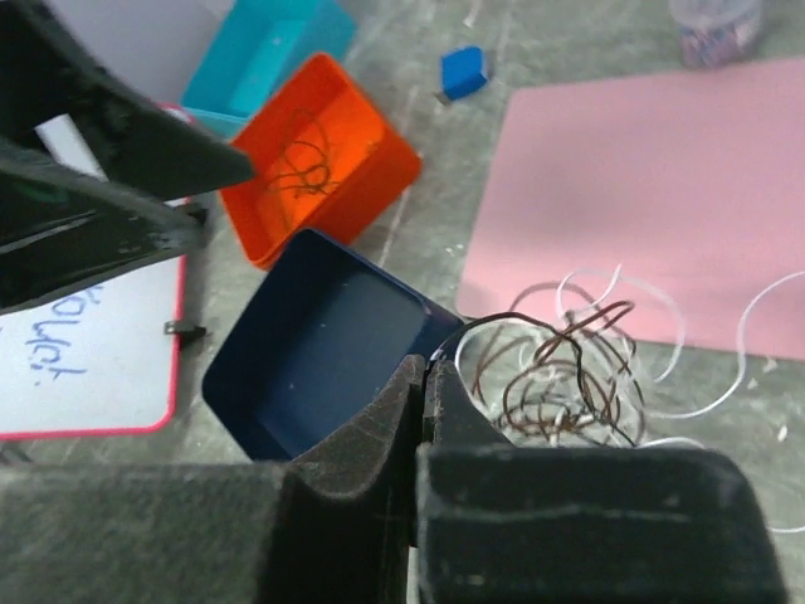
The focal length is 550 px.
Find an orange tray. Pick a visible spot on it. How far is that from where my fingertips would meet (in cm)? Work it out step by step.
Where the fingertips would meet: at (431, 368), depth ≈ 14.9 cm
Orange tray: at (288, 200), depth ≈ 60.7 cm
Ahead = object depth − fingertip depth = 60.7 − 14.9 = 45.8 cm
Right of the fingertips ≈ -17.7 cm
Down from the fingertips ≈ -12.9 cm
Straight-line distance = √(ahead² + right² + down²) = √(45.8² + (-17.7)² + (-12.9)²) = 50.8 cm
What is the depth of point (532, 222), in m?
0.442
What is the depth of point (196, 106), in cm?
71.5
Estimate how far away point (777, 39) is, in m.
0.394
